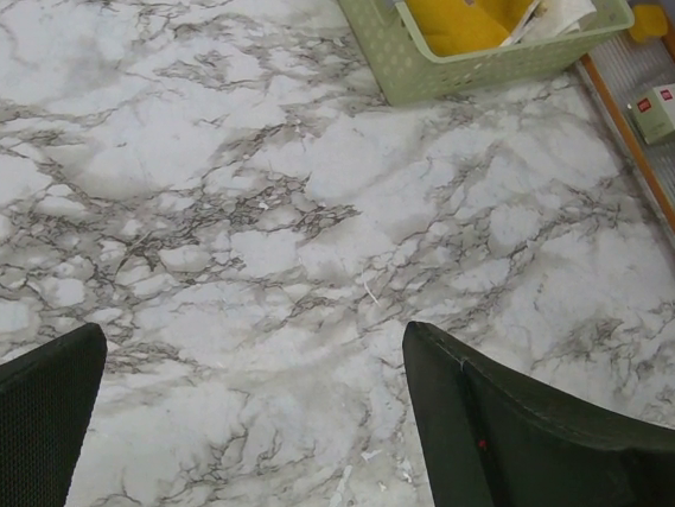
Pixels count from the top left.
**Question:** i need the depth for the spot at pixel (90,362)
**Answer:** About 129 mm

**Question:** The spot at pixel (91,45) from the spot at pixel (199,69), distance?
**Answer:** About 93 mm

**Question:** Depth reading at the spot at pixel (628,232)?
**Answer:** About 611 mm

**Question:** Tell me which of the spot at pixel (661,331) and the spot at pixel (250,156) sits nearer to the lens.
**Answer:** The spot at pixel (250,156)

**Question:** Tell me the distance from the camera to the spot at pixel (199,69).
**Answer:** About 458 mm

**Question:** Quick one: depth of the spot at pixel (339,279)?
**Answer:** About 449 mm

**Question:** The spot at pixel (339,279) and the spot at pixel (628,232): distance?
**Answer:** About 361 mm

